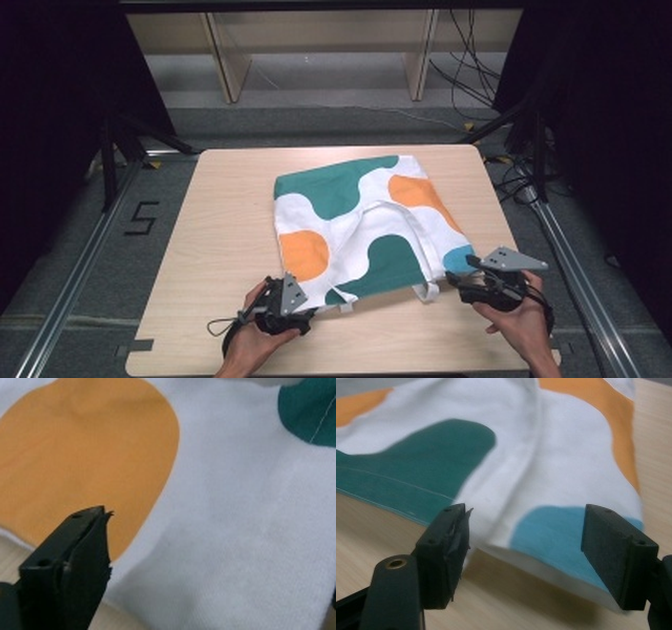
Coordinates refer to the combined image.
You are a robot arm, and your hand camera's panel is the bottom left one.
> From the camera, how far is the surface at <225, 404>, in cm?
Roughly 15.0 cm.
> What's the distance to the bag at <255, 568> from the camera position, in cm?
Roughly 9.4 cm.
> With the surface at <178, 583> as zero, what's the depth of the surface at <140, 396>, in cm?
Roughly 4.5 cm.
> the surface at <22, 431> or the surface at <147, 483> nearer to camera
The surface at <147, 483>.
